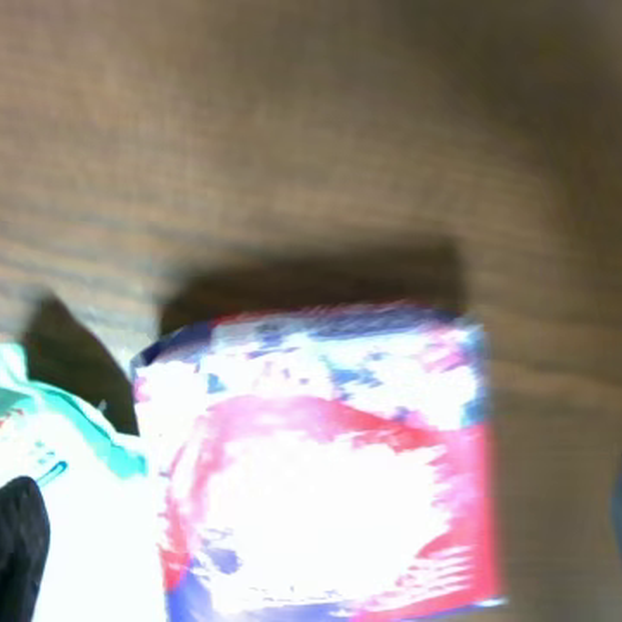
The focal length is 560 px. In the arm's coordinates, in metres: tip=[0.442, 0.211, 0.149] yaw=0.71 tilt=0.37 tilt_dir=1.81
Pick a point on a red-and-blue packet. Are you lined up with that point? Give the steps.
Red-and-blue packet: pixel (311, 408)
Spot straight below the gripper: (266, 386)
Gap right in the image ≈ 0.015 m
Gap up in the image ≈ -0.008 m
Image right, in the arm's axes = (cos(yaw), sin(yaw)) = (cos(0.71), sin(0.71)) = (0.758, 0.652)
Image up, in the arm's axes = (-sin(yaw), cos(yaw)) = (-0.652, 0.758)
Move = gap right × image right + gap up × image up = 0.015 × (0.758, 0.652) + (-0.008) × (-0.652, 0.758) = (0.017, 0.004) m
New position = tip + move = (0.442, 0.211) + (0.017, 0.004) = (0.459, 0.215) m
Length of the move = √(0.017² + 0.004²) = 0.017 m
Lined up (within 0.02 m)? 0.017 < 0.02, so yes
